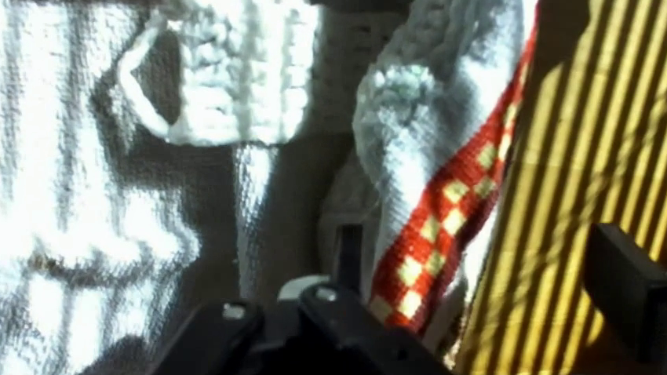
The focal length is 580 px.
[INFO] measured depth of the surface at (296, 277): 9 inches.
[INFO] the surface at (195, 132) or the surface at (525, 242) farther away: The surface at (525, 242).
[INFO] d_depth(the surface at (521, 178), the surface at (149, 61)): 3 inches.
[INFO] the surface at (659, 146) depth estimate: 12 inches.
